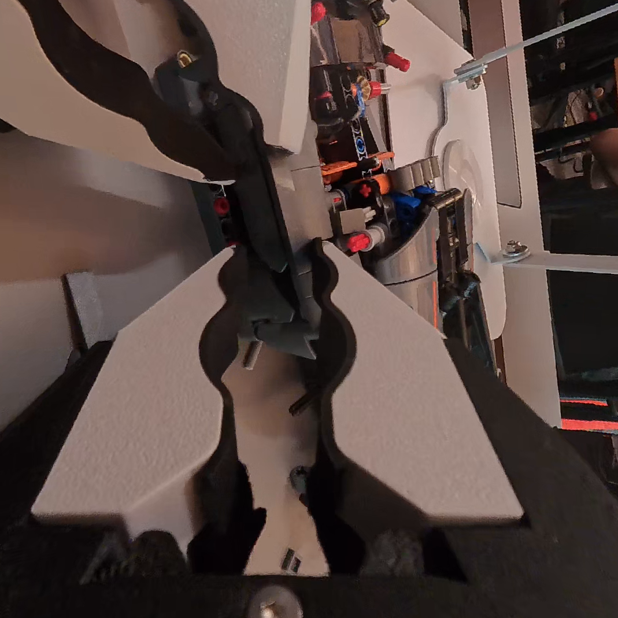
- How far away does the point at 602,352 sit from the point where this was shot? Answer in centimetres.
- 105.9cm.
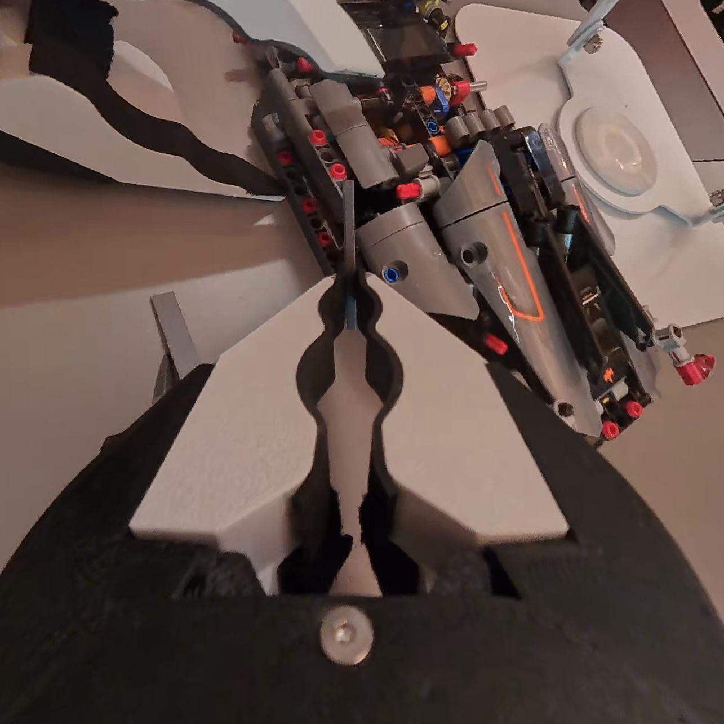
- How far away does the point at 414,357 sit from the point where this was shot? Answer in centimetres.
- 9.8cm.
